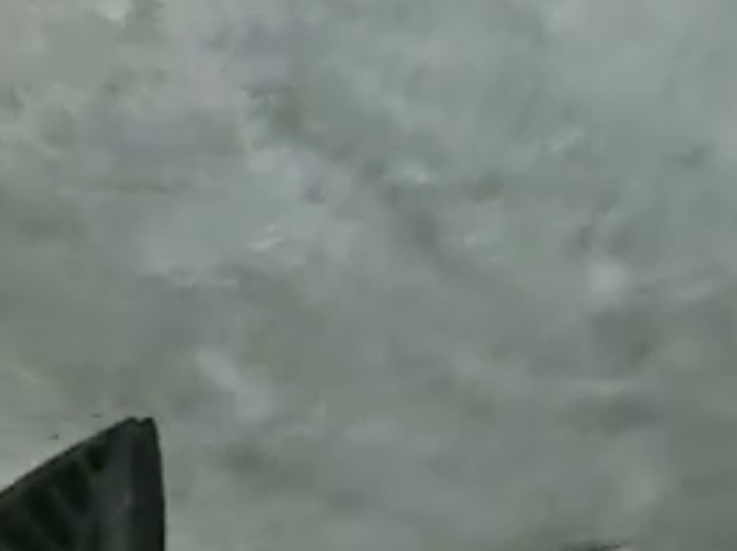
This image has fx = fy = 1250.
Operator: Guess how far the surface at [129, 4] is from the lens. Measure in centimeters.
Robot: It's roughly 17.0cm from the lens.
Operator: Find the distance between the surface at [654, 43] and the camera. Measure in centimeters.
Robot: Looks like 16.0cm.
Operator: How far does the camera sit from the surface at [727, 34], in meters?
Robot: Close to 0.158m.
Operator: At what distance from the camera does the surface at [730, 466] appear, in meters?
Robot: It's about 0.188m away.
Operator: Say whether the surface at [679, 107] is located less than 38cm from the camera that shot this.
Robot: Yep
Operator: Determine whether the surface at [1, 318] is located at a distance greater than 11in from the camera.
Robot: Nope
